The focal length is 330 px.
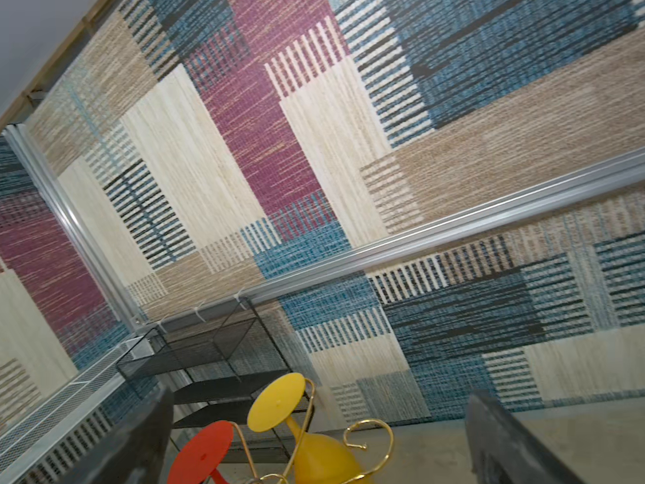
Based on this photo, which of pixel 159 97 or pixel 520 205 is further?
pixel 159 97

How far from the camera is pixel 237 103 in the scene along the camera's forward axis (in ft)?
1.895

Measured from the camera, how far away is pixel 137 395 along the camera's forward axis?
86.0cm

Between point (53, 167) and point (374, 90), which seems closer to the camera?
point (374, 90)

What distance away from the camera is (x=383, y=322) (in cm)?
68.4

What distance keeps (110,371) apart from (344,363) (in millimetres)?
534

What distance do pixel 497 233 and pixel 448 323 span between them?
0.616ft

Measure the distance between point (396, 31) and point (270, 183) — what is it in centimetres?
31.7

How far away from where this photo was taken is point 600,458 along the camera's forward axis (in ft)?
1.658

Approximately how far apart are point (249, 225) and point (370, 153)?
0.939 ft

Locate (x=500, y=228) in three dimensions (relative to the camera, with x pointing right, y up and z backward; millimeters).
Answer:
(291, 22, -547)

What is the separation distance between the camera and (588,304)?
0.549m

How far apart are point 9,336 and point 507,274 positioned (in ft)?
3.175

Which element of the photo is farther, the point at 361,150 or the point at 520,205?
the point at 361,150

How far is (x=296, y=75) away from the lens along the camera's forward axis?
53.1cm

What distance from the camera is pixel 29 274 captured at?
73.4 cm

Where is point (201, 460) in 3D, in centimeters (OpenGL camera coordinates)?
(-12.6, -21.2, -35.6)

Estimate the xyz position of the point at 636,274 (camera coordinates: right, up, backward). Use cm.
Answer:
(47.6, -4.6, -51.2)

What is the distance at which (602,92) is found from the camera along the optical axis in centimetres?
43.6

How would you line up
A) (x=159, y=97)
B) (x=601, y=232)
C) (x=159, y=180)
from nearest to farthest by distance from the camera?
1. (x=601, y=232)
2. (x=159, y=97)
3. (x=159, y=180)

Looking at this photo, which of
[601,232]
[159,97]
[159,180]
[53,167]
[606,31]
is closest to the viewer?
[606,31]

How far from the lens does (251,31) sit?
521 millimetres

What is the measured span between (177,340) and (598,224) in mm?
860
